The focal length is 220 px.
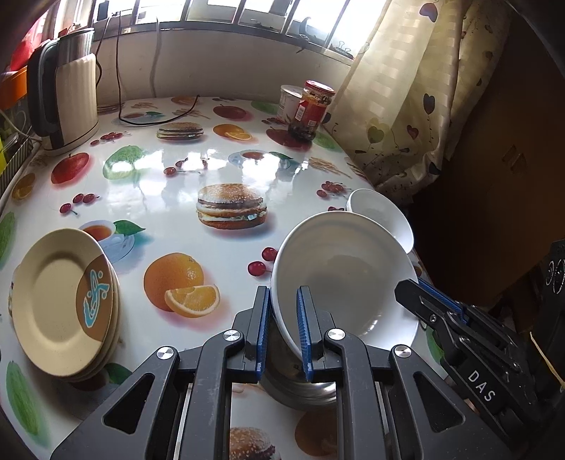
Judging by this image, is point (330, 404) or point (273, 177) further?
point (273, 177)

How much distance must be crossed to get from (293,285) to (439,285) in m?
1.047

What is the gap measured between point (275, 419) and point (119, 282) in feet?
0.660

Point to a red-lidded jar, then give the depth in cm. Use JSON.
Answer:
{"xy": [311, 109], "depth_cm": 40.1}

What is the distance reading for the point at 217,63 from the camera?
17.37 inches

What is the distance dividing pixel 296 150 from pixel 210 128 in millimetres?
184

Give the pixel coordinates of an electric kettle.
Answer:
(66, 95)

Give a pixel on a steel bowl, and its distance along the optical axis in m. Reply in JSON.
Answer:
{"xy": [300, 389], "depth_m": 0.153}

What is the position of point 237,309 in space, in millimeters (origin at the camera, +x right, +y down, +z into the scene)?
(-45, 78, 201)

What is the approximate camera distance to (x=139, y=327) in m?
0.155

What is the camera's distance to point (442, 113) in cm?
40.1

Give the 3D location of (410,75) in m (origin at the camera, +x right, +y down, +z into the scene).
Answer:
(0.345, -0.418, 0.398)

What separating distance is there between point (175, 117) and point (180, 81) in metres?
0.181

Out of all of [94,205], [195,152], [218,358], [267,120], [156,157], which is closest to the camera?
[218,358]

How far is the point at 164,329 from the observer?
16.4cm

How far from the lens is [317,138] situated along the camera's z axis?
1.653 ft

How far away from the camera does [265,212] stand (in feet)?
0.959

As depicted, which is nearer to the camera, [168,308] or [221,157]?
[168,308]

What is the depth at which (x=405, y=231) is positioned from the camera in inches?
11.13

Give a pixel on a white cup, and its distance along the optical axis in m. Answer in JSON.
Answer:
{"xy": [289, 102], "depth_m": 0.452}

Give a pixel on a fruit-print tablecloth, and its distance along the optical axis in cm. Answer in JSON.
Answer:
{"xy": [169, 187], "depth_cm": 26.6}

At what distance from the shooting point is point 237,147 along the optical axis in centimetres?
37.0
